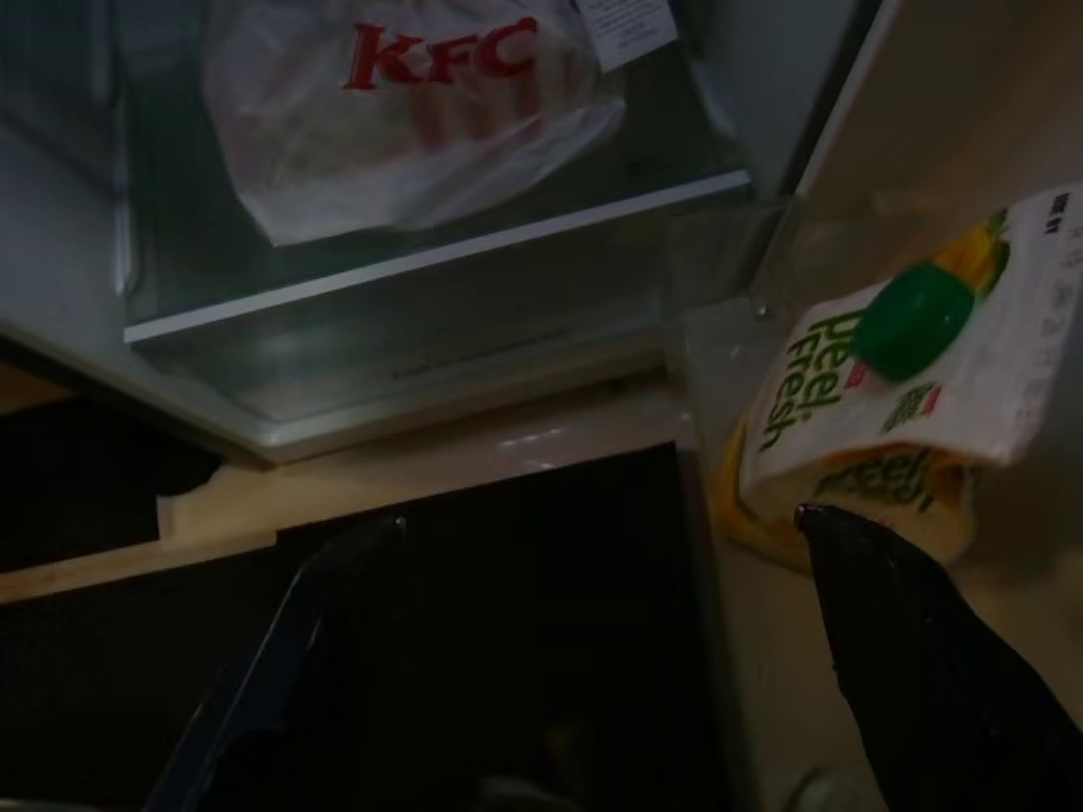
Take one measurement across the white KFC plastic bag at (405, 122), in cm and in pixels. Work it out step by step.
Real size ≈ 22.8 cm
Opposite edges: (214, 122), (618, 122)
Size in pixels = 618 − 214 = 404 px
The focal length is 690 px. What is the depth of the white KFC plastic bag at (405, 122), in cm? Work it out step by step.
Distance = focal length × real size ÷ size in pixels = 690 × 22.8 ÷ 404 = 38.9 cm
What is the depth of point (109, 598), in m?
0.65
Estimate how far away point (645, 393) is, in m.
0.65
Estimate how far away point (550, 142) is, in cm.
40.2
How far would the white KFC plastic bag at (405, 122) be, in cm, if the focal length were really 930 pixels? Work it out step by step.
Distance = focal length × real size ÷ size in pixels = 930 × 22.8 ÷ 404 = 52.5 cm
